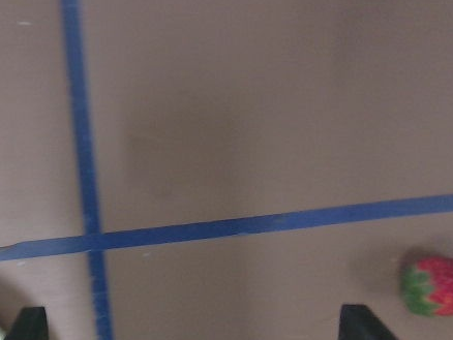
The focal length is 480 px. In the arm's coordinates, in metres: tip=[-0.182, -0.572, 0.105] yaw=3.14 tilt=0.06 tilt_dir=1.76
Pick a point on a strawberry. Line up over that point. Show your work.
Strawberry: at (436, 280)
Spot straight below the gripper: (180, 222)
Gap right in the image ~ 0.129 m
Gap up in the image ~ -0.027 m
Image right, in the arm's axes = (cos(yaw), sin(yaw)) = (cos(3.14), sin(3.14)) = (-1.000, 0.002)
Image up, in the arm's axes = (-sin(yaw), cos(yaw)) = (-0.002, -1.000)
Move = gap right * image right + gap up * image up = 0.129 * (-1.000, 0.002) + (-0.027) * (-0.002, -1.000) = (-0.129, 0.027) m
Target = tip + move = (-0.182, -0.572) + (-0.129, 0.027) = (-0.311, -0.545) m
Distance to move = sqrt((-0.129)**2 + 0.027**2) = 0.132 m
Already lined up (within 0.02 m)? 0.132 >= 0.02, so no
